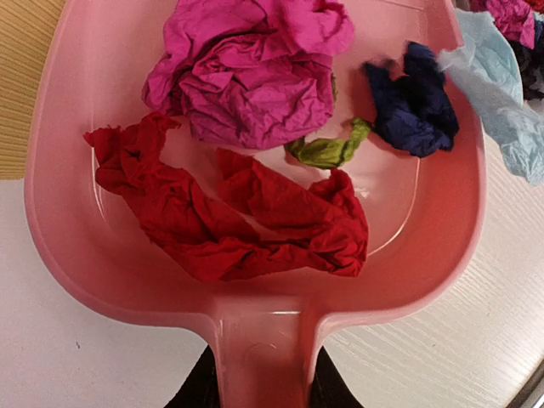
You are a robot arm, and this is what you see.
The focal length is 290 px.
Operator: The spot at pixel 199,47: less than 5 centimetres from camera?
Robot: Nope
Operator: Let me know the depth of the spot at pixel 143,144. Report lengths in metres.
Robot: 0.088 metres
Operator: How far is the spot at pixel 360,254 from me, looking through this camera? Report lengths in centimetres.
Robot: 7.8 centimetres
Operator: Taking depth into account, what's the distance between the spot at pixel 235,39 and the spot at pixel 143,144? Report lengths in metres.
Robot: 0.045 metres
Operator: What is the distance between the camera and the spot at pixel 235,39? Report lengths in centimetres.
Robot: 8.3 centimetres
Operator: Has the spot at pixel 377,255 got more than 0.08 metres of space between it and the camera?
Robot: Yep
